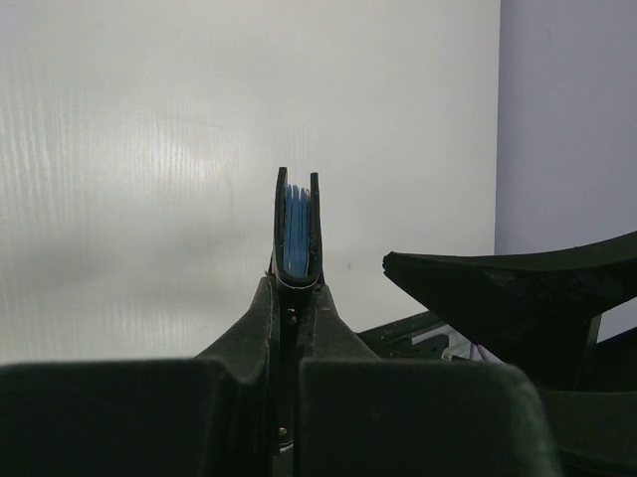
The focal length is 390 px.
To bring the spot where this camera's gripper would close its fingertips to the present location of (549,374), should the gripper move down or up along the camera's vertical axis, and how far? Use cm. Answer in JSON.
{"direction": "down", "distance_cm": 3.6}

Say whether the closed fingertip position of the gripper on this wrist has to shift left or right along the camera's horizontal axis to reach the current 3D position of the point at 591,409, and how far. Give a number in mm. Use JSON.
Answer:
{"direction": "right", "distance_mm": 75}

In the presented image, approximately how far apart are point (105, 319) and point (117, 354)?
31mm

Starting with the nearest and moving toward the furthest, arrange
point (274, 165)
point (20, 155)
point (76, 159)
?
1. point (20, 155)
2. point (76, 159)
3. point (274, 165)

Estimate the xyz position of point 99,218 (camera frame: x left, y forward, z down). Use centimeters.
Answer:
(16.7, 29.1, -1.9)

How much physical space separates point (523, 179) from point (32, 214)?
72.5 centimetres

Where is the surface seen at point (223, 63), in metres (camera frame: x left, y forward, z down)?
(0.088, 0.349, -0.163)

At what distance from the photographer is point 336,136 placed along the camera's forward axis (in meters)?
0.45

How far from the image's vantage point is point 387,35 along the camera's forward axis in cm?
49.2

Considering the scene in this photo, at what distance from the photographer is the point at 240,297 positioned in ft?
1.23

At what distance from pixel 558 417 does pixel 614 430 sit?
12 millimetres

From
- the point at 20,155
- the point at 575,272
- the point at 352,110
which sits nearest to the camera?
the point at 575,272

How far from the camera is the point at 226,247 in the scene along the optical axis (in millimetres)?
363

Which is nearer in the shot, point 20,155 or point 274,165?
point 20,155

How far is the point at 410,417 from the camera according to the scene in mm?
30

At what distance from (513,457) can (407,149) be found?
535 mm

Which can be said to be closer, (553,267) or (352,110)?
(553,267)

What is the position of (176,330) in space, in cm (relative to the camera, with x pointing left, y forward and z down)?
(12.5, 33.6, 7.5)

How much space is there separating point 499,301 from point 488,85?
0.62 metres

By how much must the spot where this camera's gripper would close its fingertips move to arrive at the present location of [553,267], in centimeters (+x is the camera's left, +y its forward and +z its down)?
(-9.9, 0.5, -0.9)

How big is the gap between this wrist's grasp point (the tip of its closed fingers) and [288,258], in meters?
0.03

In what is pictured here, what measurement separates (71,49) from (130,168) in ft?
0.29

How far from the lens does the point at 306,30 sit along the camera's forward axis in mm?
407

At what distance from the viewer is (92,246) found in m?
0.29

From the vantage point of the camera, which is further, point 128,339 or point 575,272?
point 128,339

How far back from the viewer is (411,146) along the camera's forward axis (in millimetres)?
540

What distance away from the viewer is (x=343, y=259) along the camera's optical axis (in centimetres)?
46.6
